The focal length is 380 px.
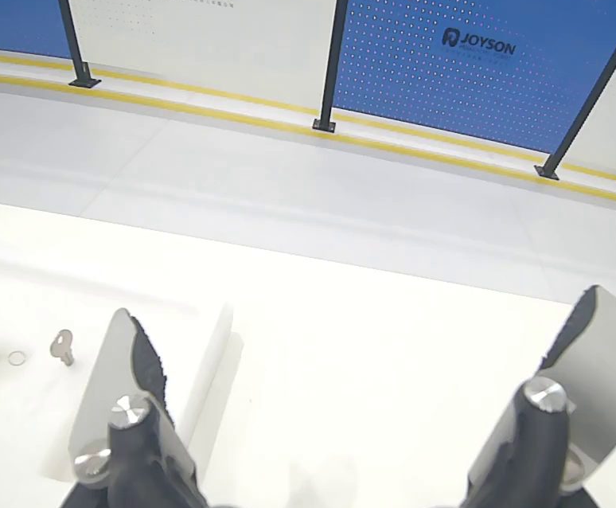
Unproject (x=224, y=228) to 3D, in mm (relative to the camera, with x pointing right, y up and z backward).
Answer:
(-323, 97, -1564)

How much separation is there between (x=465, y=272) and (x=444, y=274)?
0.10 metres

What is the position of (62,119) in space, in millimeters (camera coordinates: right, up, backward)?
(-1218, 666, -2014)

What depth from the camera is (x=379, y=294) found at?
38.1cm

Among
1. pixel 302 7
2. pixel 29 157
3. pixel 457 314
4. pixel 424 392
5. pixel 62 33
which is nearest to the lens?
pixel 424 392

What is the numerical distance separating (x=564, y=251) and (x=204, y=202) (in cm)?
169.0

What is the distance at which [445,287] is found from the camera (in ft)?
1.30

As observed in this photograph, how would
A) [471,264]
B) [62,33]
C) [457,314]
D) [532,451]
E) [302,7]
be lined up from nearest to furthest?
[532,451] < [457,314] < [471,264] < [302,7] < [62,33]

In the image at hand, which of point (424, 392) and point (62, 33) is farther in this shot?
point (62, 33)

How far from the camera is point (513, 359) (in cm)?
33.7

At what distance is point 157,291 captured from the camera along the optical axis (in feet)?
1.02

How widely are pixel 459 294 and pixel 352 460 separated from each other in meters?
0.21

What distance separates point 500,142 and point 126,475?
8.460 feet

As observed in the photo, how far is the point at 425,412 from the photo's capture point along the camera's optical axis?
0.955ft

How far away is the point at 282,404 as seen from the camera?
28.7cm

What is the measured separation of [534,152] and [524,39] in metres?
0.71

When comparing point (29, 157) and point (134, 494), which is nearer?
point (134, 494)

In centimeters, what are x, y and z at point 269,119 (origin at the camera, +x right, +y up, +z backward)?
(-21.0, 76.2, -227.3)

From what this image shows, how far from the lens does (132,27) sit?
2160 mm

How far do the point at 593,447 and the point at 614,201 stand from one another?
278.4 centimetres

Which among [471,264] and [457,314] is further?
[471,264]

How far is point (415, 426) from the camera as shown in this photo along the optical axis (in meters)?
0.28

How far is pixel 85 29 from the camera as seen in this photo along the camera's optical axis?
7.252 feet
